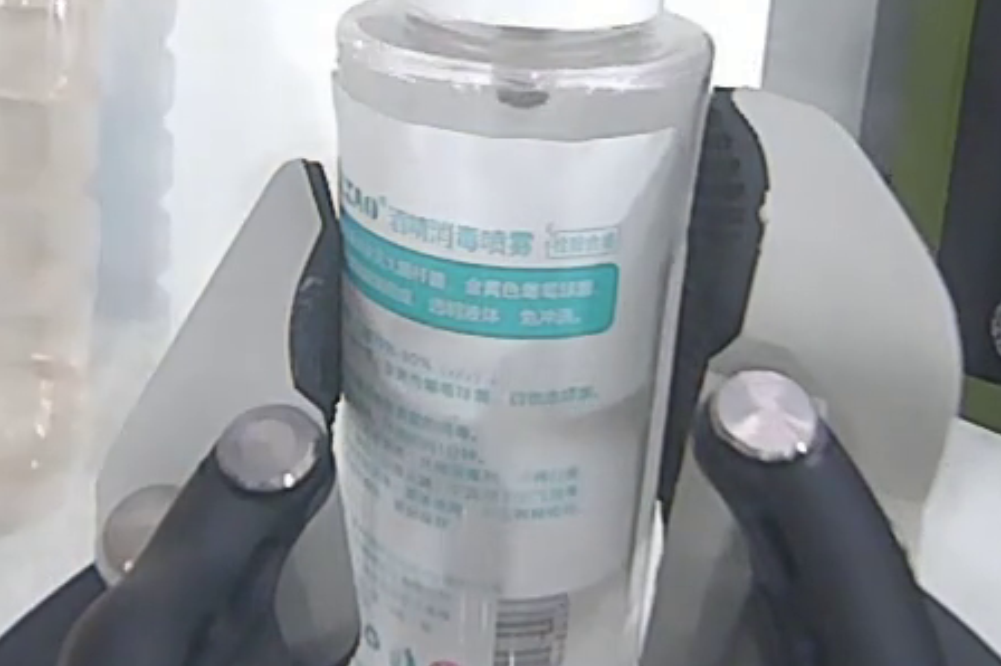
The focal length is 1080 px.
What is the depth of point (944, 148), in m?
0.782
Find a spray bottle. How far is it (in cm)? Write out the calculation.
Pixel: (530, 12)
Endpoints: (339, 117), (693, 160)
Span in pixels = sqrt((693 - 339)^2 + (160 - 117)^2) = 357 px
Physical span: about 3.5 cm
Depth = focal length * physical span / span in pixels = 1080 * 3.5 / 357 = 10.6 cm
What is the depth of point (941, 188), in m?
0.779
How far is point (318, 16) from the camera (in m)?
0.203
